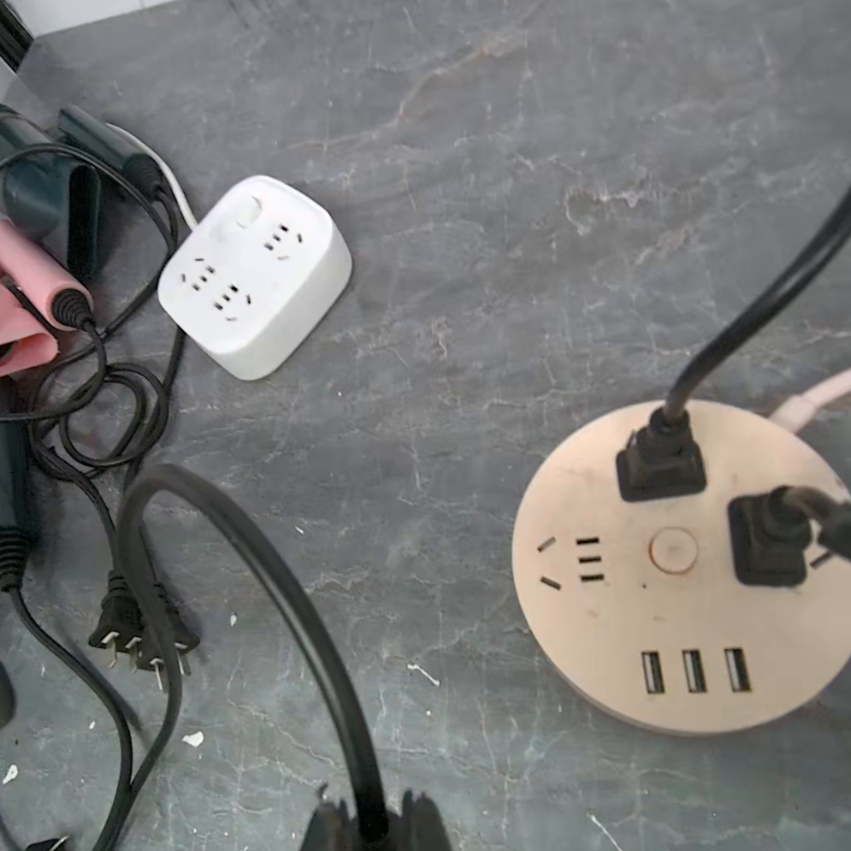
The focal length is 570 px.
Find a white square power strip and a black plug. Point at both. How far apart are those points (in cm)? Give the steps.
White square power strip: at (257, 272), depth ≈ 31.4 cm
Black plug: at (662, 468), depth ≈ 18.6 cm
Offset in the image plane ≈ 19.1 cm
Depth offset = 31.4 − 18.6 = 12.8 cm
Distance = √(offset in the image plane² + depth offset²) = √(19.1² + 12.8²) = 23.0 cm
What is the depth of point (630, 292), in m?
0.263
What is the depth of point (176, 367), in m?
0.356
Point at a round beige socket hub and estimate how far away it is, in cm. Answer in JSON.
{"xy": [691, 653], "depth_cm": 18.5}
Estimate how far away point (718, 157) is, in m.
0.268
